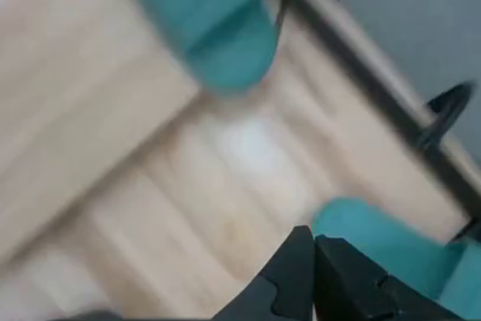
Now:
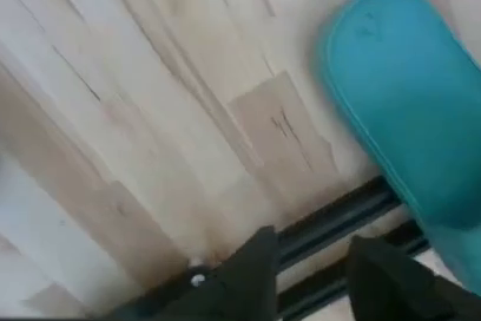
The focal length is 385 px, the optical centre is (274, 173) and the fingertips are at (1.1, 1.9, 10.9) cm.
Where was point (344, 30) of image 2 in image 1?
[323, 217]
